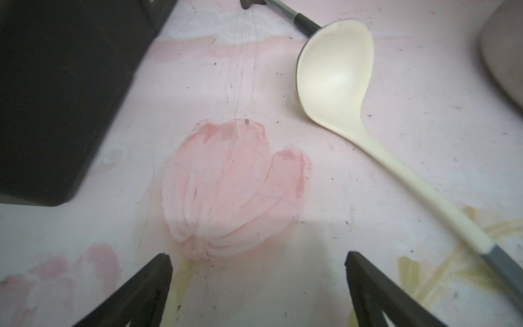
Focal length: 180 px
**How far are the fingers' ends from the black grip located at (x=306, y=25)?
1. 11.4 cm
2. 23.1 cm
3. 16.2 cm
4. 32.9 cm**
2.

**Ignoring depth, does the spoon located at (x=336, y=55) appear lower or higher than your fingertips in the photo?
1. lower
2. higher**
2.

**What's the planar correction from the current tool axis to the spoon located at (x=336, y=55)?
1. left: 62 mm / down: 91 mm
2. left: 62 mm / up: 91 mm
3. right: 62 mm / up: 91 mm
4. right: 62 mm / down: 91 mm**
3.

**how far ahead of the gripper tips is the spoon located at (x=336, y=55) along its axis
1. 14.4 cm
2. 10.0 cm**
2.

